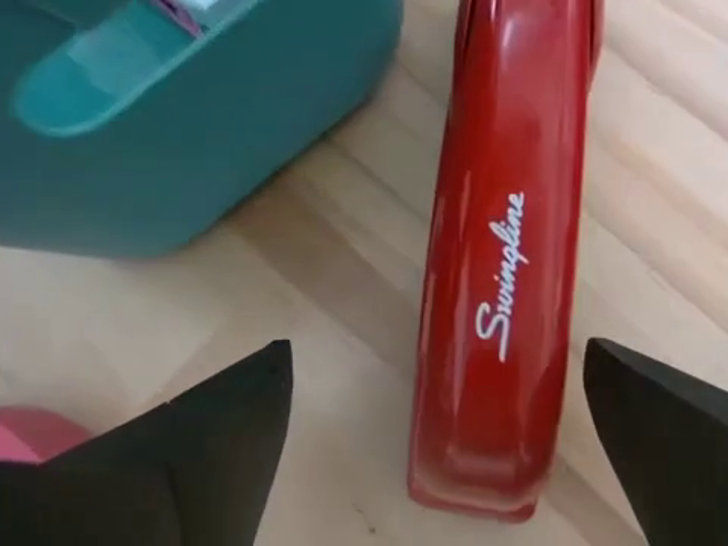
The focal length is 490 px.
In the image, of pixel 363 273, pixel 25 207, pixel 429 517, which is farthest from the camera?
pixel 363 273

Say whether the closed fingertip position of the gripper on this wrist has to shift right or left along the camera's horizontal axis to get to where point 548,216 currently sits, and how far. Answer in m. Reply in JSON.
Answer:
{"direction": "right", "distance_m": 0.021}

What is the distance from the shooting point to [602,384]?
0.093m

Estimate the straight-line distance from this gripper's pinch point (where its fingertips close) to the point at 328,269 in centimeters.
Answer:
7.4

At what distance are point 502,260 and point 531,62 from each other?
0.045 meters

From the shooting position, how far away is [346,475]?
0.157 metres

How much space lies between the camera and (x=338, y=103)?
0.164 meters

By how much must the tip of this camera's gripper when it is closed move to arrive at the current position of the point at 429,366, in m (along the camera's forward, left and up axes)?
(-0.006, 0.004, 0.000)

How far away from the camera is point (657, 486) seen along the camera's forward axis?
0.077m

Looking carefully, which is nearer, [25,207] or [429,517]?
[25,207]

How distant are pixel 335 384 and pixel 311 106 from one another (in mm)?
89

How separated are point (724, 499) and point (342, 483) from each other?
0.114 meters

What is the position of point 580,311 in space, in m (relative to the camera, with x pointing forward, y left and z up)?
(0.154, -0.070, -0.013)

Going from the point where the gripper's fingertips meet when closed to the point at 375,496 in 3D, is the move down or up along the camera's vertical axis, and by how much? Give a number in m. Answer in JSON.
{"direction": "down", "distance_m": 0.051}

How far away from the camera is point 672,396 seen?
0.074 meters

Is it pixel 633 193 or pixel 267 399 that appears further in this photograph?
pixel 633 193

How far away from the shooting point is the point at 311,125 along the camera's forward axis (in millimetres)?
163

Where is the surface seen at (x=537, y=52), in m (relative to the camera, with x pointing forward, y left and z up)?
(0.106, -0.038, 0.049)

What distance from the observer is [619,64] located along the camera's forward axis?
16.9 centimetres

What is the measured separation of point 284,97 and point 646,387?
0.115 m

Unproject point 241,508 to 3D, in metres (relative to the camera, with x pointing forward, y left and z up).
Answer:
(0.079, 0.019, -0.038)

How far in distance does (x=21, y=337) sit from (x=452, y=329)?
17.2 centimetres

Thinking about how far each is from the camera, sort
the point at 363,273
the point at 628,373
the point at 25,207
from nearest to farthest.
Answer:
the point at 628,373 < the point at 25,207 < the point at 363,273

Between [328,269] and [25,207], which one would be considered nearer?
[25,207]

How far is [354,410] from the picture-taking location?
0.526 feet

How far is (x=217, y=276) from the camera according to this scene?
180 mm

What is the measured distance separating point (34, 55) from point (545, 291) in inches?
3.95
